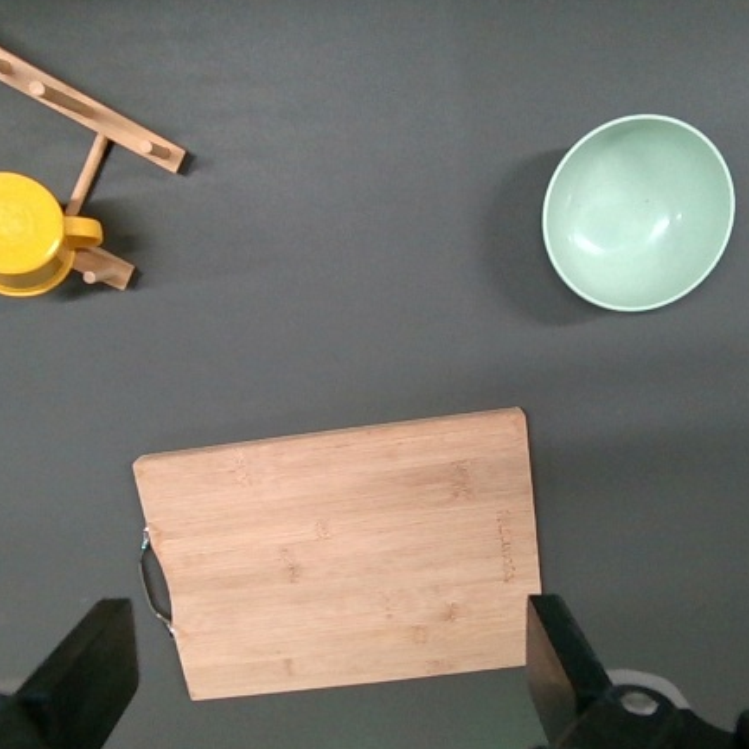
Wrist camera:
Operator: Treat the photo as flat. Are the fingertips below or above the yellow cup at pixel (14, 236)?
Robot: below
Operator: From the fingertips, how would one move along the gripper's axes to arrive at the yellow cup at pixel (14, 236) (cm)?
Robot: 22.5 centimeters left, then 13.6 centimeters up, then 28.1 centimeters forward
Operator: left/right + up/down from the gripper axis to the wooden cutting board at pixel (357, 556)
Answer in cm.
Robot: 0.6 centimeters left, then 12.1 centimeters down
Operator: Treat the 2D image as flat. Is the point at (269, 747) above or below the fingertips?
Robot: below
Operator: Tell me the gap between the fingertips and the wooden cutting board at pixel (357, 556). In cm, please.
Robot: 42.6 centimeters
